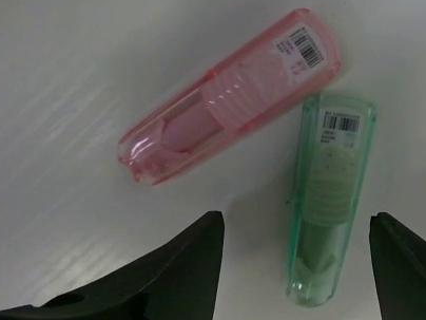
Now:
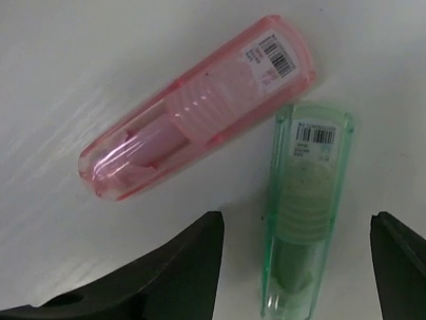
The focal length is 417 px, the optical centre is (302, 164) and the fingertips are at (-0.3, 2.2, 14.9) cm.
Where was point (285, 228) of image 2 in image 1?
[310, 211]
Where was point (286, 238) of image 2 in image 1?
[311, 220]
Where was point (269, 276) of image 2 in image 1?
[295, 256]
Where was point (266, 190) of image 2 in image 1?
[292, 175]
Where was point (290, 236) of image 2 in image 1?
[315, 218]
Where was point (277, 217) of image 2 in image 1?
[304, 200]
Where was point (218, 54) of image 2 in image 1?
[251, 45]
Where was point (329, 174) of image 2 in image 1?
[353, 160]
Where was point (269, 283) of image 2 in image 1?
[295, 263]
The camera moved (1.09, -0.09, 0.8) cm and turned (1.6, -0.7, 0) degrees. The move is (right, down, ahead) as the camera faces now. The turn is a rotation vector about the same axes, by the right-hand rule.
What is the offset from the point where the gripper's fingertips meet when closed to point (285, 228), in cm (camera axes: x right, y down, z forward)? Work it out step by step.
In image 1: (310, 211)
Lens distortion: small
Corrected for the turn = (310, 211) rotated by (-1.6, 0.7, 0) degrees = (315, 223)
Parallax in x = 315 - 285 = 30 px
Pixels from centre = 315 - 302 = 13 px
Depth = (focal length × move right - pixels from centre × move ahead) / parallax = (417 × 1.09 - 13 × 0.8) / 30 = (454.53 - 10.4) / 30 = 444.13 / 30 = 14.8 cm
Right of the camera = (x - centre x) × depth / focal length = (285 - 302) × 14.8 / 417 = -0.6 cm
Down from the camera = (y - centre y) × depth / focal length = (228 - 164) × 14.8 / 417 = 2.3 cm
Offset = (right, down, depth) - fingertips = (-0.6, 2.3, 14.8) - (-0.3, 2.2, 14.9) = (-0.3, 0.1, -0.1) cm
Between the fingers? yes
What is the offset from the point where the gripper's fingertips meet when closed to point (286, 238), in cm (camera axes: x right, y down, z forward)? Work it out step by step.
In image 1: (311, 220)
Lens distortion: small
Corrected for the turn = (311, 220) rotated by (-1.6, 0.7, 0) degrees = (316, 232)
Parallax in x = 316 - 286 = 30 px
Pixels from centre = 316 - 302 = 14 px
Depth = (focal length × move right - pixels from centre × move ahead) / parallax = (417 × 1.09 - 14 × 0.8) / 30 = (454.53 - 11.2) / 30 = 443.33 / 30 = 14.8 cm
Right of the camera = (x - centre x) × depth / focal length = (286 - 302) × 14.8 / 417 = -0.6 cm
Down from the camera = (y - centre y) × depth / focal length = (238 - 164) × 14.8 / 417 = 2.6 cm
Offset = (right, down, depth) - fingertips = (-0.6, 2.6, 14.8) - (-0.3, 2.2, 14.9) = (-0.3, 0.4, -0.1) cm
Between the fingers? yes
